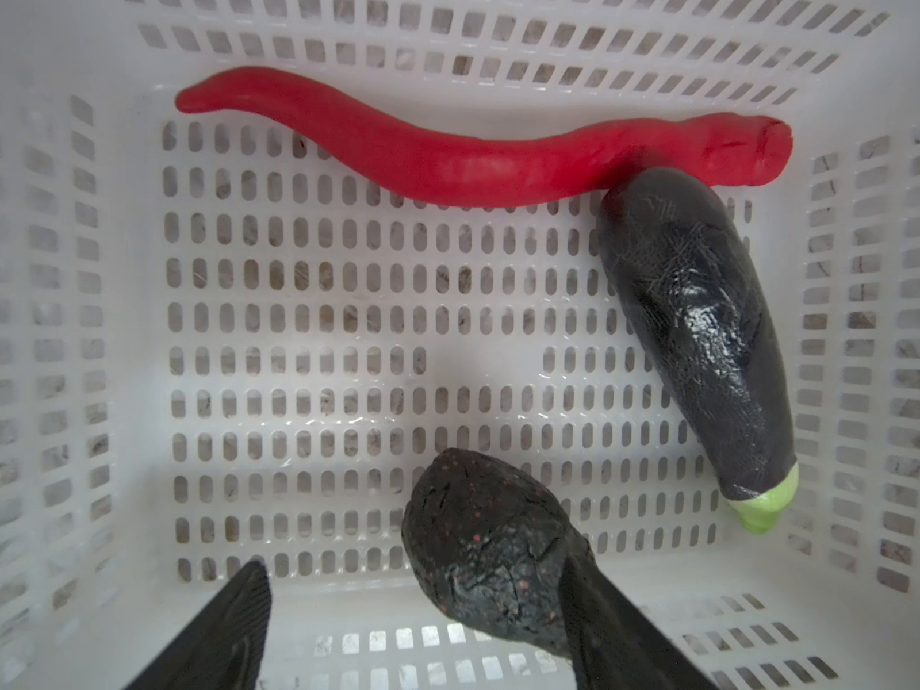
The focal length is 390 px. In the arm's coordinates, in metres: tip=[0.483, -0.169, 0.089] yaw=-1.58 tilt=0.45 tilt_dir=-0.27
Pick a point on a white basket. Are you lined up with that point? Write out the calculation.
White basket: at (96, 317)
Where the gripper would land: (387, 485)
Gap right in the picture ≈ -0.095 m
Gap up in the picture ≈ 0.063 m
Picture right, in the arm's axes = (cos(yaw), sin(yaw)) = (cos(-1.58), sin(-1.58)) = (-0.009, -1.000)
Picture up, in the arm's axes = (-sin(yaw), cos(yaw)) = (1.000, -0.009)
Move = gap right × picture right + gap up × picture up = -0.095 × (-0.009, -1.000) + 0.063 × (1.000, -0.009) = (0.064, 0.094) m
Goal = tip + move = (0.483, -0.169) + (0.064, 0.094) = (0.547, -0.075) m
Distance to move = √(0.064² + 0.094²) = 0.114 m
Lined up (within 0.02 m)? 0.114 ≥ 0.02, so no
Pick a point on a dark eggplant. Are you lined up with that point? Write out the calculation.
Dark eggplant: at (679, 267)
Where the gripper would land: (387, 485)
Gap right in the picture ≈ 0.098 m
Gap up in the picture ≈ 0.081 m
Picture right, in the arm's axes = (cos(yaw), sin(yaw)) = (cos(-1.58), sin(-1.58)) = (-0.009, -1.000)
Picture up, in the arm's axes = (-sin(yaw), cos(yaw)) = (1.000, -0.009)
Move = gap right × picture right + gap up × picture up = 0.098 × (-0.009, -1.000) + 0.081 × (1.000, -0.009) = (0.080, -0.099) m
Goal = tip + move = (0.483, -0.169) + (0.080, -0.099) = (0.563, -0.268) m
Distance to move = √(0.080² + (-0.099)²) = 0.127 m
Lined up (within 0.02 m)? 0.127 ≥ 0.02, so no
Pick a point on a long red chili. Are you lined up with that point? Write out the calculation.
Long red chili: at (728, 149)
Where the gripper would land: (387, 485)
Gap right in the picture ≈ 0.138 m
Gap up in the picture ≈ 0.130 m
Picture right, in the arm's axes = (cos(yaw), sin(yaw)) = (cos(-1.58), sin(-1.58)) = (-0.009, -1.000)
Picture up, in the arm's axes = (-sin(yaw), cos(yaw)) = (1.000, -0.009)
Move = gap right × picture right + gap up × picture up = 0.138 × (-0.009, -1.000) + 0.130 × (1.000, -0.009) = (0.129, -0.139) m
Goal = tip + move = (0.483, -0.169) + (0.129, -0.139) = (0.612, -0.308) m
Distance to move = √(0.129² + (-0.139)²) = 0.190 m
Lined up (within 0.02 m)? 0.190 ≥ 0.02, so no
